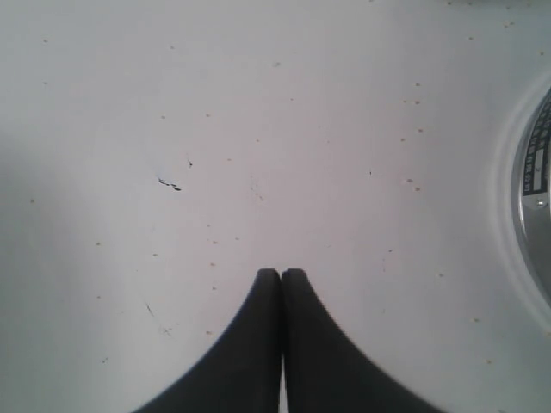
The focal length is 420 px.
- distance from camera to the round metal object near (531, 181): 215 mm.
